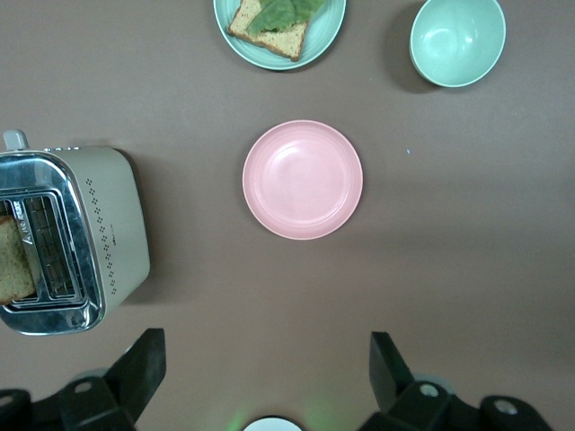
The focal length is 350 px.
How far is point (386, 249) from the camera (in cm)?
62.5
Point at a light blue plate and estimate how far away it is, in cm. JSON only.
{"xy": [322, 30], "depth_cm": 53.4}
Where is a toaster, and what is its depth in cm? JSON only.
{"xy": [70, 197], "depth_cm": 43.1}
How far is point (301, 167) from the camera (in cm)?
59.0
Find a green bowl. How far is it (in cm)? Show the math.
Location: (458, 35)
Edge pixels: (410, 43), (503, 43)
Span in the image = 503 - 410 = 93 px
Physical span: about 13.2 cm
Depth = focal length * physical span / span in the image = 350 * 13.2 / 93 = 49.7 cm
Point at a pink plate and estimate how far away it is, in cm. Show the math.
Location: (302, 168)
Edge pixels: (243, 180), (362, 180)
Span in the image = 362 - 243 = 119 px
Physical span: about 20.0 cm
Depth = focal length * physical span / span in the image = 350 * 20.0 / 119 = 58.8 cm
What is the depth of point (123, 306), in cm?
65.8
